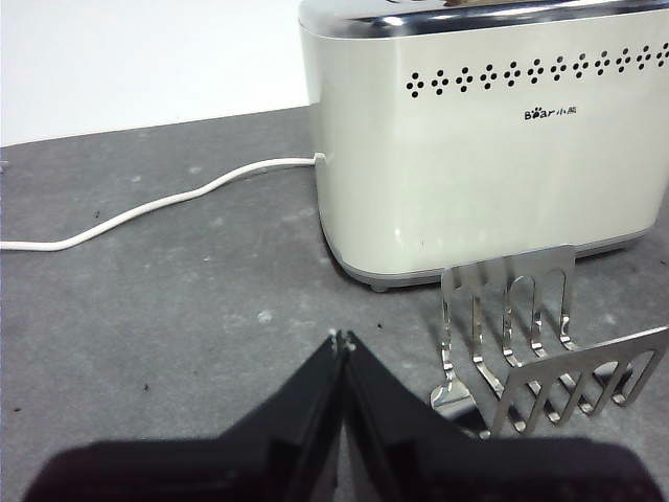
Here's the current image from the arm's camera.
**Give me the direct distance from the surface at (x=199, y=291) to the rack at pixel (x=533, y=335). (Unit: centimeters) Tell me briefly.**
I get 23.6 centimeters.

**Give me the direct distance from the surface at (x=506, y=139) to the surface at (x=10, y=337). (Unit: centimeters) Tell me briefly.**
I get 35.2 centimeters.

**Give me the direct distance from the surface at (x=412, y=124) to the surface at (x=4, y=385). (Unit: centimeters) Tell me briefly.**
I get 29.2 centimeters.

